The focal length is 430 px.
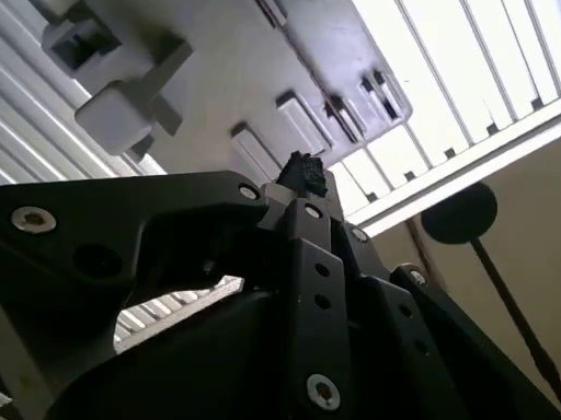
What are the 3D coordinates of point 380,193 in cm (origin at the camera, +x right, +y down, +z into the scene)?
(9.4, -1.6, 40.1)

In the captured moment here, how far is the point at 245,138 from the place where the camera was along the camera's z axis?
35.6 cm

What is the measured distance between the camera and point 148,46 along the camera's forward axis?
1.065ft

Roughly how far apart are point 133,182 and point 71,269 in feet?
0.096

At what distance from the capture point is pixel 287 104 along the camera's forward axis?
1.104 ft

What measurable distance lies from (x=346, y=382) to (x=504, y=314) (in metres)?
1.826

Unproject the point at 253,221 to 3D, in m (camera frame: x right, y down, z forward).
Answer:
(-0.006, 0.003, 0.107)

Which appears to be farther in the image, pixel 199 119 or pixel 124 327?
pixel 124 327

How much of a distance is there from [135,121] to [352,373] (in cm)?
18.0

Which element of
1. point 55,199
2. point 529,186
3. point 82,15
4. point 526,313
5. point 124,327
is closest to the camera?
point 55,199

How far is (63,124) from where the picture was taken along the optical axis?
367 millimetres

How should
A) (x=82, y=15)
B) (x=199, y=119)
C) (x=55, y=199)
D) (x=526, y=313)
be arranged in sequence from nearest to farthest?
1. (x=55, y=199)
2. (x=82, y=15)
3. (x=199, y=119)
4. (x=526, y=313)

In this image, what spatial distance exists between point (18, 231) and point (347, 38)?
0.969 feet

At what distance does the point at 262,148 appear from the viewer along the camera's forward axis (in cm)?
36.3

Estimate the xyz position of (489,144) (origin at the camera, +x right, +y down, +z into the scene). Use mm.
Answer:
(183, -57, 370)

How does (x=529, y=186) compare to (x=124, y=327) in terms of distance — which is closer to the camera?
(x=124, y=327)

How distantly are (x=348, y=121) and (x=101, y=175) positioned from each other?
8.87 inches

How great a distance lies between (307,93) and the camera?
0.340m

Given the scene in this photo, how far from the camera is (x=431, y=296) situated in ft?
0.345

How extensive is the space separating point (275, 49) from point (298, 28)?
0.90 inches

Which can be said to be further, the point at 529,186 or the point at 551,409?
the point at 529,186

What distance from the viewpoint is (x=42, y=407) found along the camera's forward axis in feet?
0.204

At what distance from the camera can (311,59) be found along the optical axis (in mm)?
326
